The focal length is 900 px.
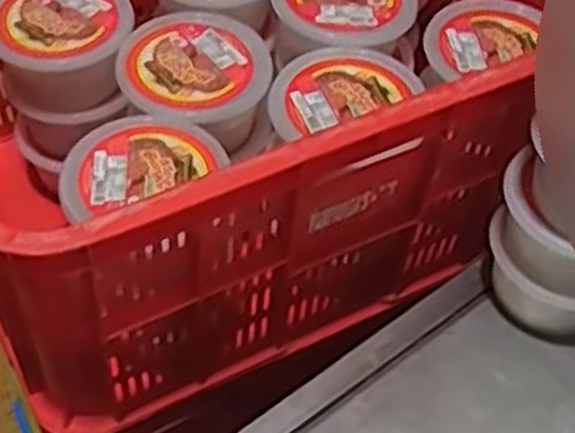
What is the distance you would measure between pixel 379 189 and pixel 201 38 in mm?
187

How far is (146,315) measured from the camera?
61.5 centimetres

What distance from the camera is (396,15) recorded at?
0.733m

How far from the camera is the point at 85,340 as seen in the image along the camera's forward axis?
629 mm

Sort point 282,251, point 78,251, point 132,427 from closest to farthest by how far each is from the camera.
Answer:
point 78,251 < point 282,251 < point 132,427

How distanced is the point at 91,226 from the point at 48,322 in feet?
0.473

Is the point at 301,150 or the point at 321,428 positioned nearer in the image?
the point at 301,150

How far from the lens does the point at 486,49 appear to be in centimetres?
73.5

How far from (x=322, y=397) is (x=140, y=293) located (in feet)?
0.536

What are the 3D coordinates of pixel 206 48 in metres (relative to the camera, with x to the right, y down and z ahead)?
(-0.064, -0.132, 0.704)

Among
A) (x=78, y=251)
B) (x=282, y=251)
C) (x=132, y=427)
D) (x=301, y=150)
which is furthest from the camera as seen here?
(x=132, y=427)

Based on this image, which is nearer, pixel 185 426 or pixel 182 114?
pixel 182 114

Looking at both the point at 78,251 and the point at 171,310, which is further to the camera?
the point at 171,310

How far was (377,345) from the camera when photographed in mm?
720

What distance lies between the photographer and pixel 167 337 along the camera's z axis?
0.677 metres

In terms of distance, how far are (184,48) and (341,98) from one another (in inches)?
5.17

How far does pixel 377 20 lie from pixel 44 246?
358mm

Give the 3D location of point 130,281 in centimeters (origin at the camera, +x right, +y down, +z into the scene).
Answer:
(-10.9, 4.5, 61.9)

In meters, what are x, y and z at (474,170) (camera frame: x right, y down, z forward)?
(0.143, -0.036, 0.698)

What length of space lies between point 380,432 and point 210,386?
0.146m

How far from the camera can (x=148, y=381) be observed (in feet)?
2.344

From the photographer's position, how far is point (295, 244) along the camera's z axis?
0.645 meters

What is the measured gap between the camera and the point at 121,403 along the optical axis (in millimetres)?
702
